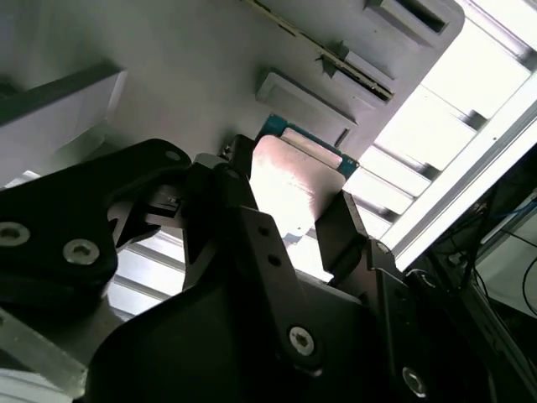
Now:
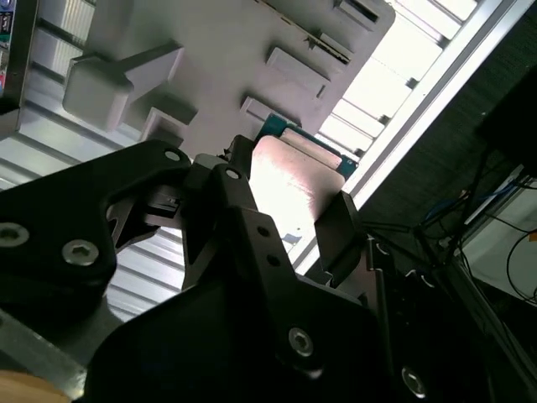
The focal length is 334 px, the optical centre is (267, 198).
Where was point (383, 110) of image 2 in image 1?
[430, 159]
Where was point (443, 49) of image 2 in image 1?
[531, 72]
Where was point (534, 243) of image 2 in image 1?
out of view
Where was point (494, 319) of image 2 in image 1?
[514, 349]
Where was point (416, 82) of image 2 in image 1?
[484, 120]
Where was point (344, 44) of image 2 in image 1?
[379, 66]
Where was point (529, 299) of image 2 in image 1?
out of view
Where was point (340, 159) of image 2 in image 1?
moved
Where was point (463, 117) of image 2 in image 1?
hidden
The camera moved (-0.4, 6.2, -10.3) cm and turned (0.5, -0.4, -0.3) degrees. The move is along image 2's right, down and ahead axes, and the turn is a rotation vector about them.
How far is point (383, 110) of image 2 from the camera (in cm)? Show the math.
In image 1: (430, 159)
Lens distortion: small
Without the rotation = (430, 159) rotated by (-0.5, 0.4, 0.3) degrees = (433, 163)
Shift in y = 163 - 110 = 53 px
Pixels from centre = 163 - 198 = -35 px
Depth = (focal length × move down - pixels from centre × move ahead) / shift = (334 × 6.2 - (-35) × (-10.3)) / 53 = (2070.8 - 360.5) / 53 = 1710.3 / 53 = 32.3 cm
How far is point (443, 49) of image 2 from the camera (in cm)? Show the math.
In image 1: (531, 72)
Lens distortion: small
Without the rotation = (531, 72) rotated by (-0.5, 0.4, 0.3) degrees = (535, 76)
Shift in x = 535 - 443 = 92 px
Pixels from centre = 535 - 267 = 268 px
Depth = (focal length × move right - pixels from centre × move ahead) / shift = (334 × (-0.4) - 268 × (-10.3)) / 92 = (-133.6 - (-2760.4)) / 92 = 2626.8 / 92 = 28.6 cm
